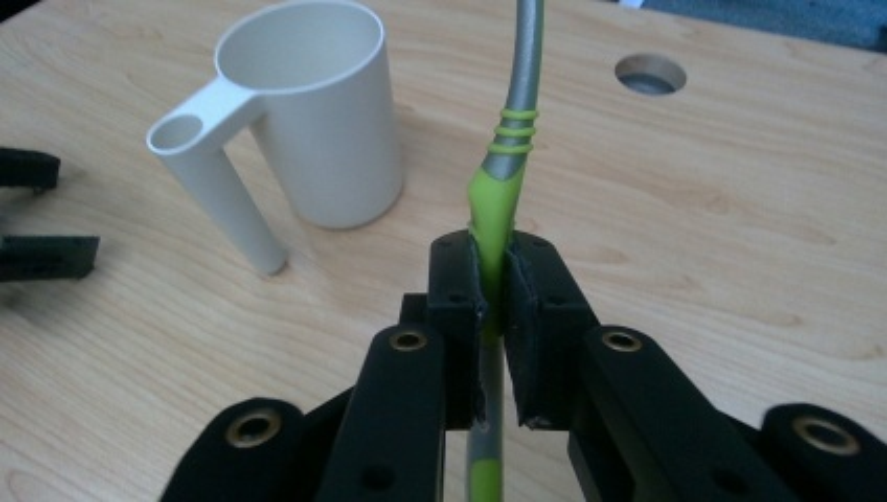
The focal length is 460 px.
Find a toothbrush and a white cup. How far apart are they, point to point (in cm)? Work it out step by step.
Toothbrush: pixel (509, 157), depth: about 9.0 cm
White cup: pixel (319, 116), depth: about 19.2 cm
Offset across the image: about 7.6 cm
Depth offset = 19.2 - 9.0 = 10.2 cm
Total distance = sqrt(offset across the image^2 + depth offset^2) = sqrt(7.6^2 + 10.2^2) = 12.7 cm
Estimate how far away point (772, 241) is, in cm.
24.4
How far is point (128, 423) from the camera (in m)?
0.208
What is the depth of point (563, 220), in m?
0.259
